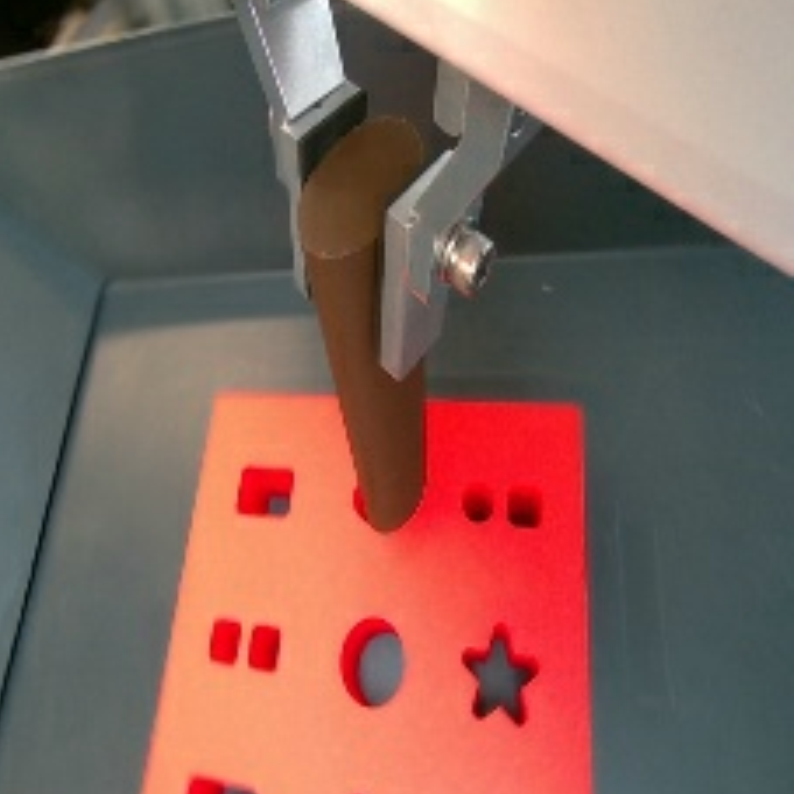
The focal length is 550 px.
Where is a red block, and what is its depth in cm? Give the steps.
Pixel: (285, 592)
Opposite edges: (173, 629), (585, 629)
Apparent span = 585 - 173 = 412 px
Actual span ≈ 22.9 cm
Distance from the camera = focal length * actual span / apparent span = 550 * 22.9 / 412 = 30.6 cm
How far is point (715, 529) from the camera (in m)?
0.319
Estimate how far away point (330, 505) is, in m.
0.326
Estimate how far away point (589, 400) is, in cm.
36.0
